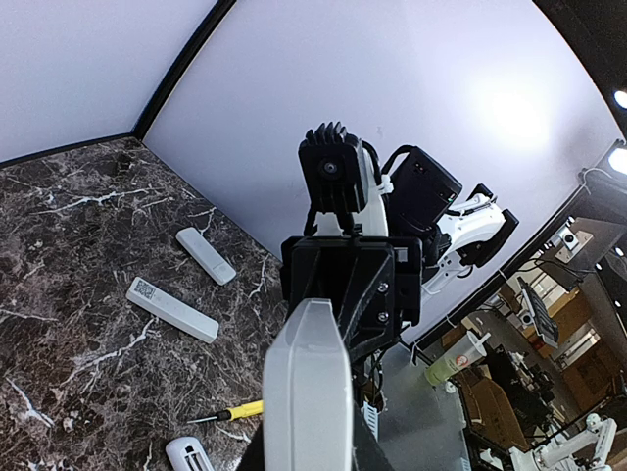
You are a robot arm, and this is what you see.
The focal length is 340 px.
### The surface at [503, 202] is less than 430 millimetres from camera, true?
No

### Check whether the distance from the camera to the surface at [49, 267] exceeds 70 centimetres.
No

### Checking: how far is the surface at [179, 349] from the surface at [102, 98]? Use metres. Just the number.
0.544

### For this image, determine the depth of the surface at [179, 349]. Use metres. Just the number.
0.441

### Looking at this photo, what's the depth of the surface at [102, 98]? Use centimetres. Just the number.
58.9

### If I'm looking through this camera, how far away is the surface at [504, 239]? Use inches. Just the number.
18.5

